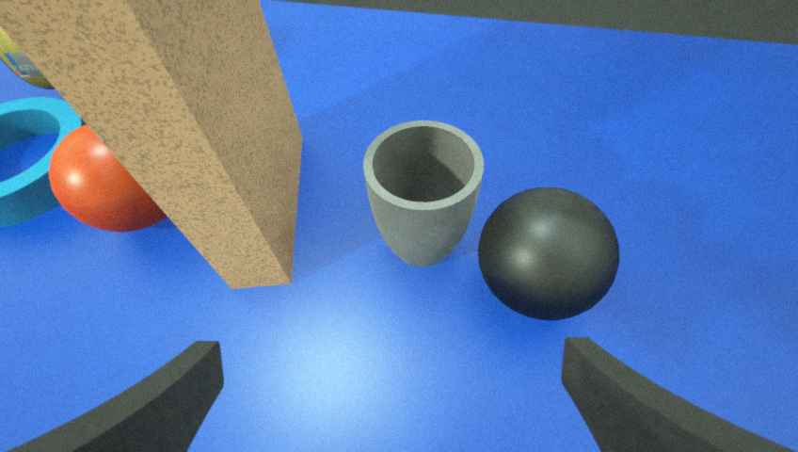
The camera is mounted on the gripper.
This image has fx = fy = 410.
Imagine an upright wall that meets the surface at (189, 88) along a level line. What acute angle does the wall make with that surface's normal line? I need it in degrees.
90 degrees
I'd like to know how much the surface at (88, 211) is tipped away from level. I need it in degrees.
76 degrees
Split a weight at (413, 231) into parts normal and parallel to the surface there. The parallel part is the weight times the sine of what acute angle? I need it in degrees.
88 degrees
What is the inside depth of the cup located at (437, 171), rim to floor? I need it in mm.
65 mm
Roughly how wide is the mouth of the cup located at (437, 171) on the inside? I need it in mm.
48 mm
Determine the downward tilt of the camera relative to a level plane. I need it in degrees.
56 degrees
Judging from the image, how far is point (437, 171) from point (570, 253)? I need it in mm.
88 mm
